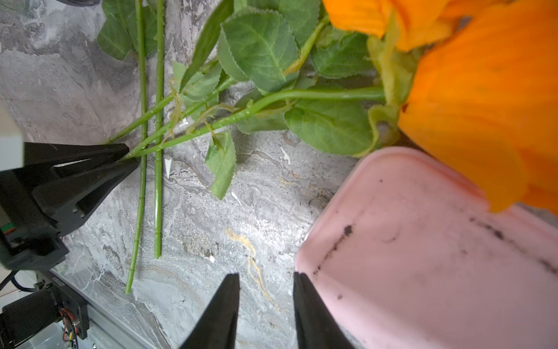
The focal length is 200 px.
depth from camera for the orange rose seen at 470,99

5.7 centimetres

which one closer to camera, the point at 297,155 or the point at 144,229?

The point at 297,155

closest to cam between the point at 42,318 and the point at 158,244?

The point at 158,244

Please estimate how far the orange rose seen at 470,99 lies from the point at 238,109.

11.1 centimetres

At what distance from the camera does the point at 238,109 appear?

13.2 centimetres

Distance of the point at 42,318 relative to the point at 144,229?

32.0 centimetres

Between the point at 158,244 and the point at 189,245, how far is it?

4.6 centimetres

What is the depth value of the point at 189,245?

19.8 centimetres

